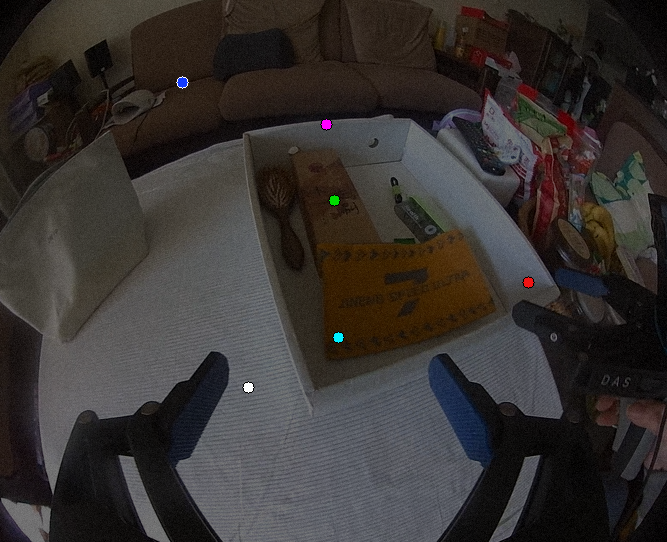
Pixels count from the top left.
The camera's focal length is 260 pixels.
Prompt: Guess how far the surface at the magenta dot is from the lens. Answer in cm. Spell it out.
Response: thirty-nine centimetres

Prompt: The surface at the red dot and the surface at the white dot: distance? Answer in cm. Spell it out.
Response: thirty-seven centimetres

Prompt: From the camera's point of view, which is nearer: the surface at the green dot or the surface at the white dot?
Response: the surface at the white dot

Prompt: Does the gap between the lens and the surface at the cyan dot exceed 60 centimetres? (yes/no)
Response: no

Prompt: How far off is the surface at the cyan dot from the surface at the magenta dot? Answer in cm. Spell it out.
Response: thirty-four centimetres

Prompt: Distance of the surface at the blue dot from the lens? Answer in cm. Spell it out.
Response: ninety-five centimetres

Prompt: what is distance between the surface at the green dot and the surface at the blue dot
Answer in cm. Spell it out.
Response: one hundred thirty-six centimetres

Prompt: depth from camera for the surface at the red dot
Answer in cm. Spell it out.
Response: twenty-seven centimetres

